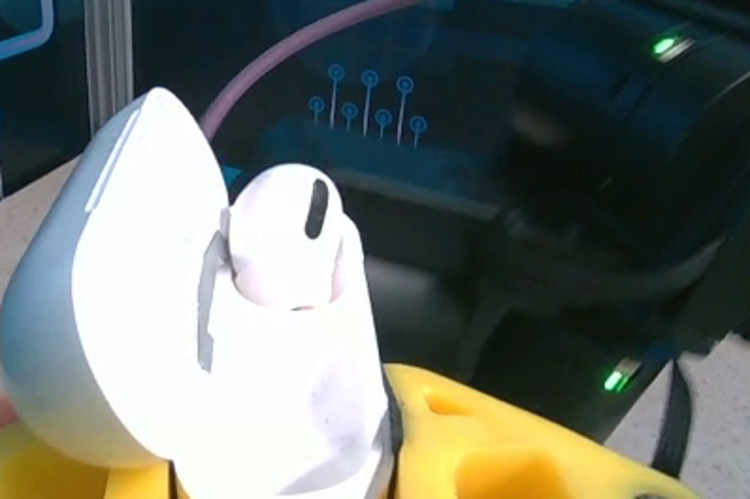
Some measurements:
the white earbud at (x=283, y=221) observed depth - 90mm
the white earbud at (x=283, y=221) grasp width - 14mm
